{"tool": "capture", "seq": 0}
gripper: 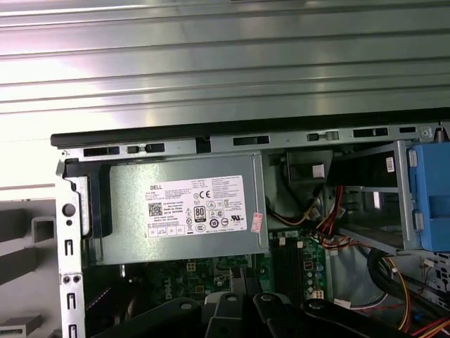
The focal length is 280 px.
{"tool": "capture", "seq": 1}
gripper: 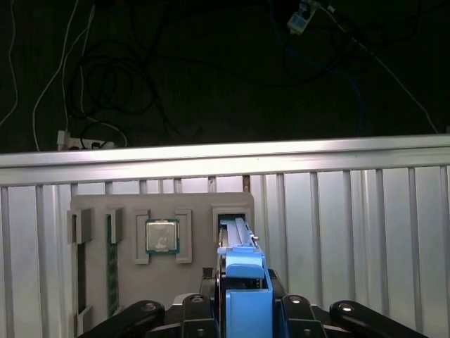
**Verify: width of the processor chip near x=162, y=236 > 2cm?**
Yes

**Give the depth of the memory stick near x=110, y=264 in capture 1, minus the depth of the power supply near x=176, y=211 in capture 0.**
7.7cm

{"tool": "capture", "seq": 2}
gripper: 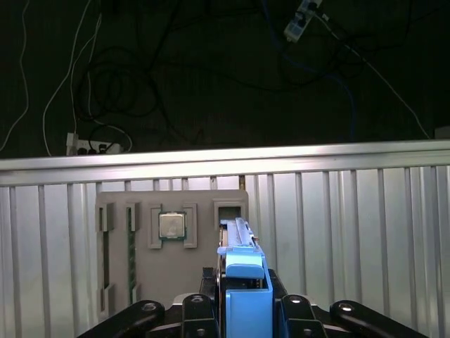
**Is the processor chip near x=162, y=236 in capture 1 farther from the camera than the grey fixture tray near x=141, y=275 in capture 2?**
No

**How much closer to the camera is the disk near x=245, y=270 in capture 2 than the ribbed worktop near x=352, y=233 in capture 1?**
19.6cm

